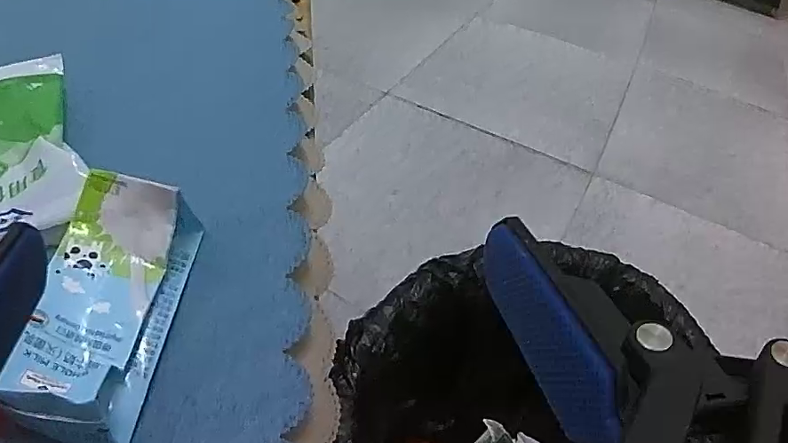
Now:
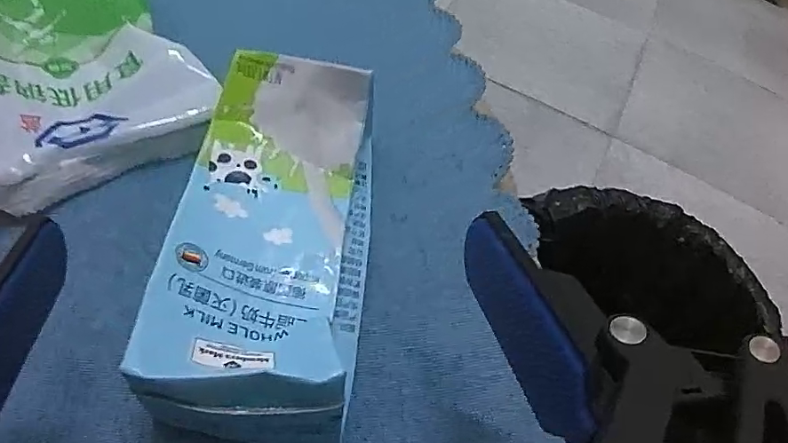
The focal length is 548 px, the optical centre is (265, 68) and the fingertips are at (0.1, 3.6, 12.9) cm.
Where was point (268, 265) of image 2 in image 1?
[89, 327]
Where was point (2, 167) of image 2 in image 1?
out of view
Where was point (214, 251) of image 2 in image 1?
[54, 315]
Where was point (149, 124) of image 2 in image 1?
[46, 218]
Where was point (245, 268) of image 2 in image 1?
[73, 328]
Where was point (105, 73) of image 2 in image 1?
[23, 175]
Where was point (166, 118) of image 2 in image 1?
[57, 214]
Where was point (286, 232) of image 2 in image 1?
[106, 304]
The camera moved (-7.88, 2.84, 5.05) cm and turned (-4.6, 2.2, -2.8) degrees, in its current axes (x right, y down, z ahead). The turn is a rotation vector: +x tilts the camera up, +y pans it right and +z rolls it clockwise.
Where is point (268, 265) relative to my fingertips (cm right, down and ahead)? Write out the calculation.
In image 1: (89, 327)
Lens distortion: too large to triangulate
Depth ≈ 13.7 cm
Right of the camera ≈ 0.1 cm
Down from the camera ≈ 5.2 cm
Offset = (right, down, depth) - fingertips = (0.1, 5.2, 13.7) - (0.1, 3.6, 12.9) = (0.0, 1.6, 0.8) cm
Would the fingertips close on that exact spot? maybe
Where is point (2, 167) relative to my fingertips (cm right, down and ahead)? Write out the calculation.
In image 1: out of view, so can't triangulate
Depth ≈ 17.2 cm
Right of the camera ≈ -9.1 cm
Down from the camera ≈ 3.4 cm
Offset = (right, down, depth) - fingertips = (-9.1, 3.4, 17.2) - (0.1, 3.6, 12.9) = (-9.2, -0.2, 4.3) cm
Would the fingertips close on that exact spot? no
